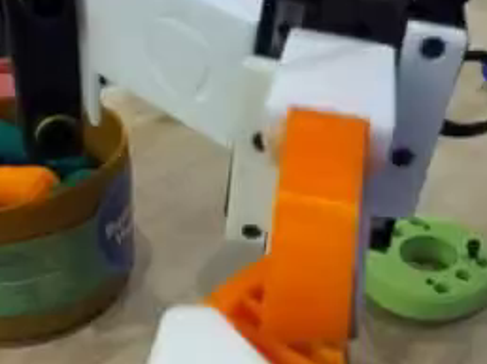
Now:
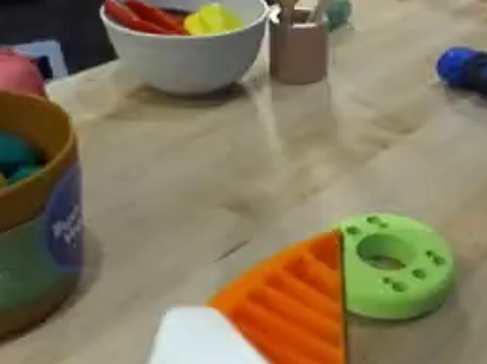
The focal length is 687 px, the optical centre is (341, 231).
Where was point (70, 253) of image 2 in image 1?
[122, 254]
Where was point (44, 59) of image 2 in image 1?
hidden
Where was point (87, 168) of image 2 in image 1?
[137, 171]
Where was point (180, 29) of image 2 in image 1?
hidden
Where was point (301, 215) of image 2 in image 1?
hidden
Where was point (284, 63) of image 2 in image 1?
hidden
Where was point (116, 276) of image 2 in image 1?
[164, 275]
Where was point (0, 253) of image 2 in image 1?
[55, 252]
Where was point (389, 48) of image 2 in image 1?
hidden
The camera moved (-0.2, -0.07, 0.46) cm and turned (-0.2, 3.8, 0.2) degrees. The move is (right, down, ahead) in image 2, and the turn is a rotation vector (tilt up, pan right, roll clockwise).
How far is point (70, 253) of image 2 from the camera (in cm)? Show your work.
In image 1: (122, 254)
Lens distortion: small
Corrected for the turn = (122, 254) rotated by (0.2, -3.8, -0.2) degrees = (71, 253)
Parallax in x = 71 - 70 = 1 px, too small to triangulate
Estimated depth ≈ 39.7 cm
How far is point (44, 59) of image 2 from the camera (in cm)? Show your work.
In image 1: hidden, so can't triangulate
Estimated depth ≈ 152.2 cm
